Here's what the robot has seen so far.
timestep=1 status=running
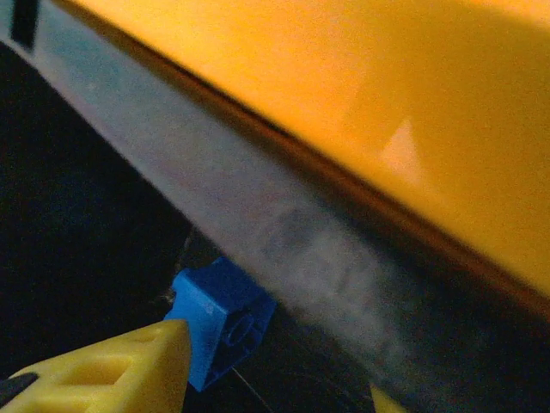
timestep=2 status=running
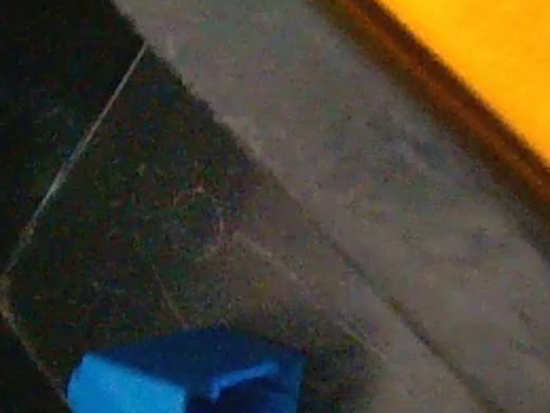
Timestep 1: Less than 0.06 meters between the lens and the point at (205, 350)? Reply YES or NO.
NO.
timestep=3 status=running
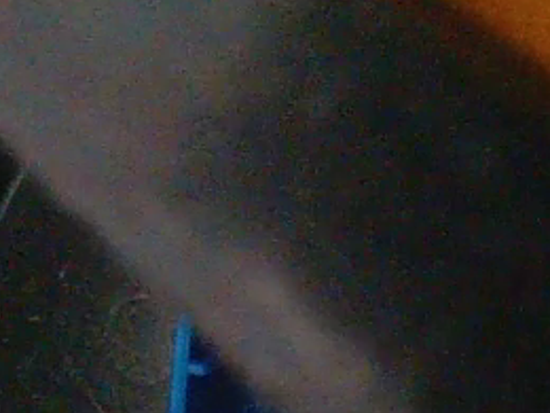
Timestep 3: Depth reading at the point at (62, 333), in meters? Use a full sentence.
The scene depth at the point at (62, 333) is 0.123 meters.
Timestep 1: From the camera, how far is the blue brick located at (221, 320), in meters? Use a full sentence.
Seen from the camera, the blue brick located at (221, 320) lies at a depth of 0.101 meters.
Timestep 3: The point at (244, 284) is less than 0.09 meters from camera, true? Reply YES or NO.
YES.
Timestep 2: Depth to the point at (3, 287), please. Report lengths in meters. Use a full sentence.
The depth of the point at (3, 287) is 0.177 meters.
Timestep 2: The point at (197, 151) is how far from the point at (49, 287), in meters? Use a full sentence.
Between the point at (49, 287) and the point at (197, 151), the distance is 0.047 meters.
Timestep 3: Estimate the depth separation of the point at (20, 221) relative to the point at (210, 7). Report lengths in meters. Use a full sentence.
Measured from the camera, the point at (20, 221) sits behind the point at (210, 7) by 0.084 meters.
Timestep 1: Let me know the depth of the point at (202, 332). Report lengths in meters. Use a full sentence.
Along the camera's viewing axis, the point at (202, 332) is 0.106 meters out.
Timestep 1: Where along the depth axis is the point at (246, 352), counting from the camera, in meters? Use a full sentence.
Along the camera's viewing axis, the point at (246, 352) is 0.124 meters out.
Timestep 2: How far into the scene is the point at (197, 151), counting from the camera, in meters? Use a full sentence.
In camera coordinates, the point at (197, 151) has a depth of 0.149 meters.
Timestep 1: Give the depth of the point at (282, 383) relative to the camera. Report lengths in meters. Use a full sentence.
The distance from the camera to the point at (282, 383) is 0.127 meters.
